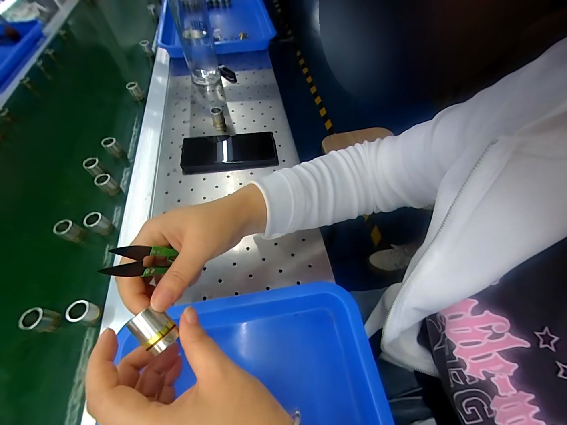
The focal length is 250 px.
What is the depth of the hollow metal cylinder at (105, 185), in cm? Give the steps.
Endpoints: (97, 175), (116, 194)
Actual size ≈ 4.3 cm
Apparent size = √((116 − 97)² + (194 − 175)²) = 27 px
Distance = focal length × actual size ÷ apparent size = 250 × 4.3 ÷ 27 = 39.8 cm
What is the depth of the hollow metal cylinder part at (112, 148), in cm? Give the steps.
Endpoints: (102, 138), (122, 156)
Actual size ≈ 4.6 cm
Apparent size = √((122 − 102)² + (156 − 138)²) = 27 px
Distance = focal length × actual size ÷ apparent size = 250 × 4.6 ÷ 27 = 42.6 cm
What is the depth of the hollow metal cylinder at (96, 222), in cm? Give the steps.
Endpoints: (85, 215), (111, 231)
Actual size ≈ 4.3 cm
Apparent size = √((111 − 85)² + (231 − 215)²) = 31 px
Distance = focal length × actual size ÷ apparent size = 250 × 4.3 ÷ 31 = 34.7 cm
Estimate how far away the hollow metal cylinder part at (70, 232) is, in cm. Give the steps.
Endpoints: (55, 223), (83, 238)
Actual size ≈ 4.4 cm
Apparent size = √((83 − 55)² + (238 − 223)²) = 32 px
Distance = focal length × actual size ÷ apparent size = 250 × 4.4 ÷ 32 = 34.4 cm
